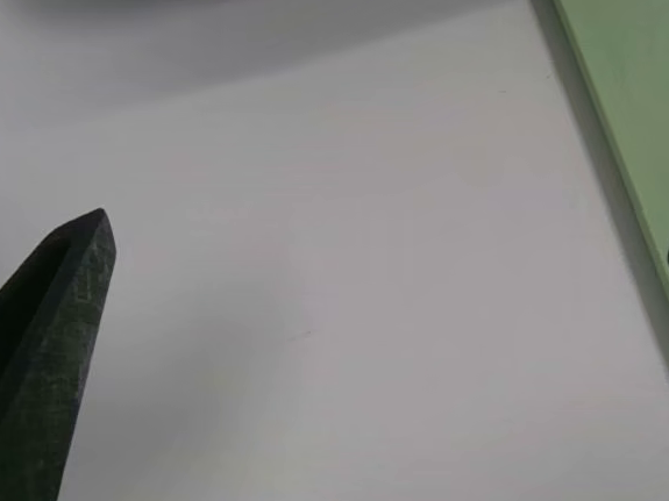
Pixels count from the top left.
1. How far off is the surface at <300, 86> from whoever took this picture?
It's roughly 35 centimeters from the lens.
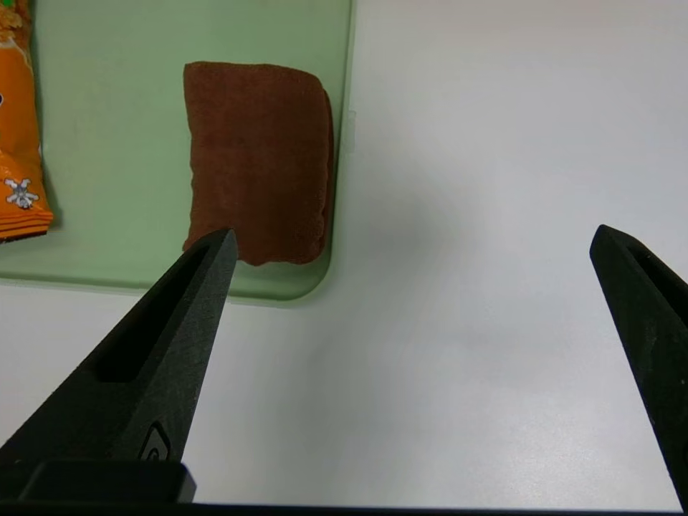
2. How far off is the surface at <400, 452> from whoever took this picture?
It's roughly 30 centimeters from the lens.
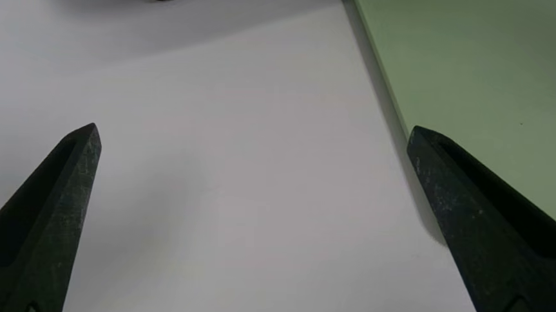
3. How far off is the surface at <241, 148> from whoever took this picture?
It's roughly 32 centimeters from the lens.
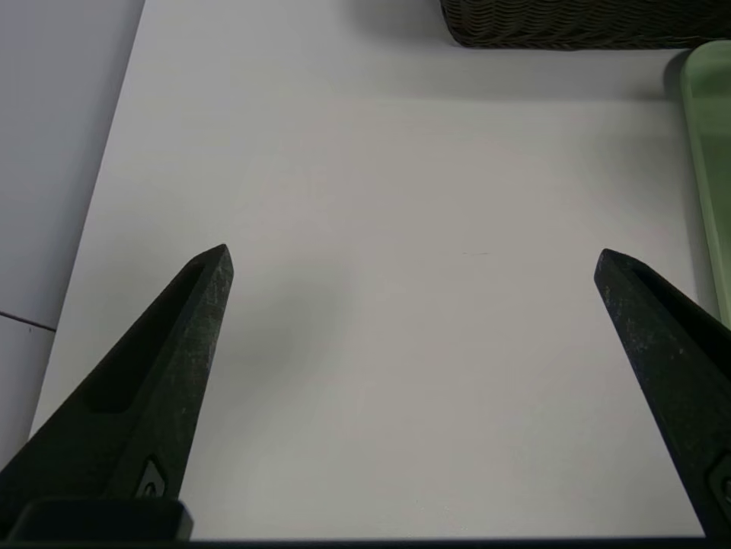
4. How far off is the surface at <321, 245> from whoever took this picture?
It's roughly 34 centimeters from the lens.
